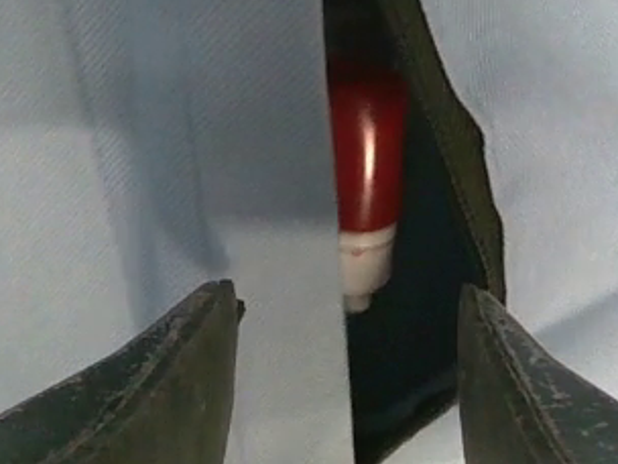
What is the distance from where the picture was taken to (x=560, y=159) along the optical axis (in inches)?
7.09

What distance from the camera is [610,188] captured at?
0.615ft

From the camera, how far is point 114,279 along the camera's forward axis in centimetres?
20.1

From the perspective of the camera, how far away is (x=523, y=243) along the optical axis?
0.621 ft

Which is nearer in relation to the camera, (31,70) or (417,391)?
(31,70)

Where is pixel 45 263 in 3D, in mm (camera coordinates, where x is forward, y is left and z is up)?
(195, 56, -7)

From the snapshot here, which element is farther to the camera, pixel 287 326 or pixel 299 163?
pixel 287 326

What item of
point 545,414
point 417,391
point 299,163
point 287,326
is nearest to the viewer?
point 545,414

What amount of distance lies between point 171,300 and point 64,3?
0.222ft

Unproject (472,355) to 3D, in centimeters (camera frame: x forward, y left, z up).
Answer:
(12.8, -2.4, -1.8)

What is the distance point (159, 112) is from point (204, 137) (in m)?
0.013

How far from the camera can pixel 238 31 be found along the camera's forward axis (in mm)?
148

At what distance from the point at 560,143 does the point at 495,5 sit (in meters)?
0.035

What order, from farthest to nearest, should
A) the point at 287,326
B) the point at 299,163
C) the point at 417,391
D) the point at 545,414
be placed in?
1. the point at 417,391
2. the point at 287,326
3. the point at 299,163
4. the point at 545,414

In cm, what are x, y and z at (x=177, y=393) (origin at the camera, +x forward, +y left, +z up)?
(10.7, 1.5, -1.9)

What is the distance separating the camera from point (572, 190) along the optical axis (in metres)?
0.185

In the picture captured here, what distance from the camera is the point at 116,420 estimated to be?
0.090 m

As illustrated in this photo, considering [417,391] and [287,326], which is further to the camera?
[417,391]

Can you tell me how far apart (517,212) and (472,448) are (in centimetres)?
7.1

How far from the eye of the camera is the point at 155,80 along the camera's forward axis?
0.543 ft

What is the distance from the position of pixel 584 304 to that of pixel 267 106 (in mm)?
100

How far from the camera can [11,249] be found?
19.0cm

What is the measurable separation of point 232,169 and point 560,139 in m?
0.068
